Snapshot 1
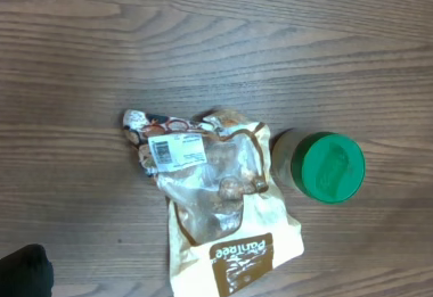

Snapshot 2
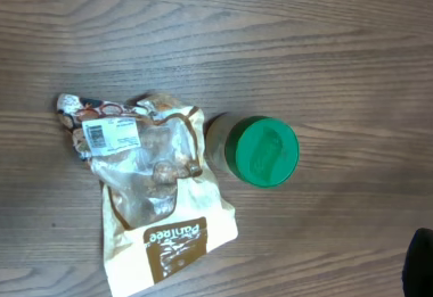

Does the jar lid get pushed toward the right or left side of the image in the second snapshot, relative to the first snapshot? left
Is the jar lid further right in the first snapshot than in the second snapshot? yes
